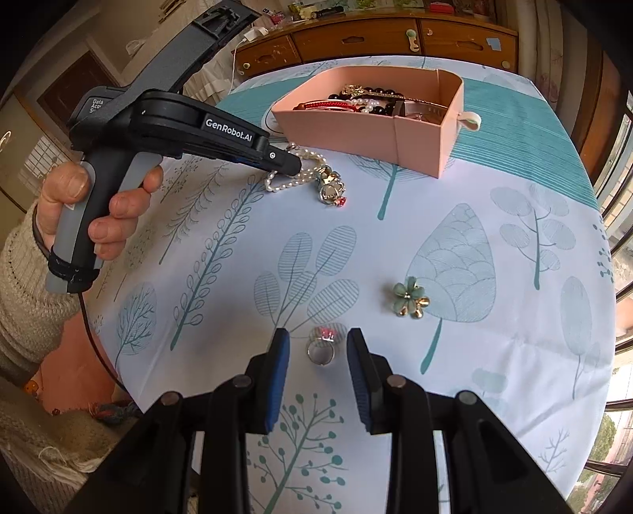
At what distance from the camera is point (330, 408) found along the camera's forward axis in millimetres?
122

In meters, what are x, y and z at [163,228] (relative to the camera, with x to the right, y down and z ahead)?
(-0.194, -0.056, 0.259)

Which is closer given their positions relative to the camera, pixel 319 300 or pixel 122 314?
pixel 319 300

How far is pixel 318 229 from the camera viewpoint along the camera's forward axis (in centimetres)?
17.7

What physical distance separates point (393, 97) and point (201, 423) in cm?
29.9

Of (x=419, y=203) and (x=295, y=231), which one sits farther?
(x=295, y=231)

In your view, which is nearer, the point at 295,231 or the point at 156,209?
the point at 295,231

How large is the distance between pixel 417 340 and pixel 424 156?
0.13 m

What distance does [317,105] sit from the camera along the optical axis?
0.18 metres

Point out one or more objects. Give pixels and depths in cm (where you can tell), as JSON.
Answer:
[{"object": "pearl necklace", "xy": [305, 174]}, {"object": "green flower brooch", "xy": [410, 297], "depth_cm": 12.4}, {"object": "pink box", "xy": [356, 135], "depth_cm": 17.6}, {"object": "red stone", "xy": [321, 350], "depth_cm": 13.9}]

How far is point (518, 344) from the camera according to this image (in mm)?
99

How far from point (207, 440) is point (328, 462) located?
9.4cm

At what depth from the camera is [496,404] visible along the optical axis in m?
0.09

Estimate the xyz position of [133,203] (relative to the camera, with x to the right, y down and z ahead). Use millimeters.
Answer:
(-117, -44, 117)

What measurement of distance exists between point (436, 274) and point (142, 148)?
0.635ft

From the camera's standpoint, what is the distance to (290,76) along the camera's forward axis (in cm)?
37.3

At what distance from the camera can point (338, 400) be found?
0.12 metres

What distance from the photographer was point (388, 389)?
2.93 inches
